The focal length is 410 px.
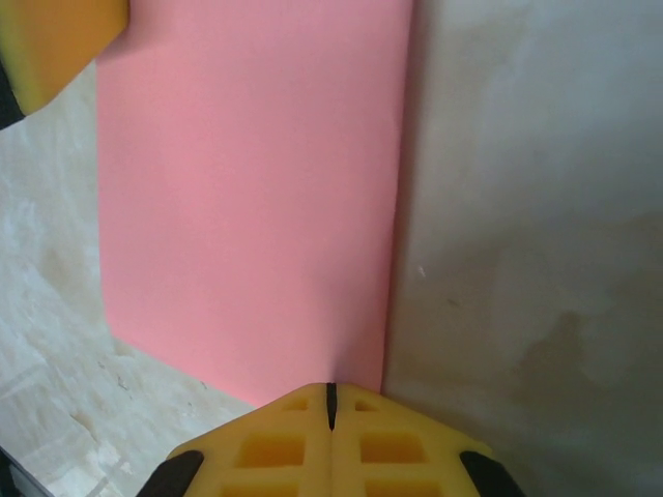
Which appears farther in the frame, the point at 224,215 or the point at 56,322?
the point at 56,322

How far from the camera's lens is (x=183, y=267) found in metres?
0.12

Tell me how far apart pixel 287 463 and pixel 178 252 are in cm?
6.7

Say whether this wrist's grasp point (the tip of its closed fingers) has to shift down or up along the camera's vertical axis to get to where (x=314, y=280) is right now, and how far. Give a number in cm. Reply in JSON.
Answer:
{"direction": "up", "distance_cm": 2.9}

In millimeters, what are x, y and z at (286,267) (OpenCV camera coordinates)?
(-10, 3, 94)

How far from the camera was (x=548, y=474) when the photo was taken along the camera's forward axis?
0.07 m

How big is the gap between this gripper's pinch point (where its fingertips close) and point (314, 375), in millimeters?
9

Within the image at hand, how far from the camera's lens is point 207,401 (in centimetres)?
12.8

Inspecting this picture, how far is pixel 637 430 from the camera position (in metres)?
0.06

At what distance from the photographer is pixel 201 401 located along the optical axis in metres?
0.13

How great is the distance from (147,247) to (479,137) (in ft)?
0.33

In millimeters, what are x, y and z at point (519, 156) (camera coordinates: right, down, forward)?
(28, -14, 61)

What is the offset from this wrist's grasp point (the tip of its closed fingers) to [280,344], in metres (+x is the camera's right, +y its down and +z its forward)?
(-0.013, -0.013, 0.008)

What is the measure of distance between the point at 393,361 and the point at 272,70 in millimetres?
64

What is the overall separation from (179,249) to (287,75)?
60mm

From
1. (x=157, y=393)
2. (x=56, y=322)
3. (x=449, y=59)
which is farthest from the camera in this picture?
(x=56, y=322)

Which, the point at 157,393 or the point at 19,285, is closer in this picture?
the point at 157,393

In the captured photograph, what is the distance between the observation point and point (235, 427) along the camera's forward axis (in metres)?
0.07

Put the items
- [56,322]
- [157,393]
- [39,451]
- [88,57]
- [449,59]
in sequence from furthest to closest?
[39,451] > [56,322] > [157,393] > [88,57] > [449,59]

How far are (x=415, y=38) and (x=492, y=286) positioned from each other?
42 mm

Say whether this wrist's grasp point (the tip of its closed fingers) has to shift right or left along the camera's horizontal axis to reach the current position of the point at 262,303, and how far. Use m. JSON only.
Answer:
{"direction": "left", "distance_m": 0.018}

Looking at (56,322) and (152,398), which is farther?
(56,322)

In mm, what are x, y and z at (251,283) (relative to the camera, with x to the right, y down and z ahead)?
(-20, 8, 102)

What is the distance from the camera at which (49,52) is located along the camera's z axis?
0.262ft

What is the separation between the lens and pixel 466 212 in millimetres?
68

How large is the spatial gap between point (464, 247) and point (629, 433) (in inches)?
1.48

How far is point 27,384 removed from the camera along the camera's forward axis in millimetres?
234
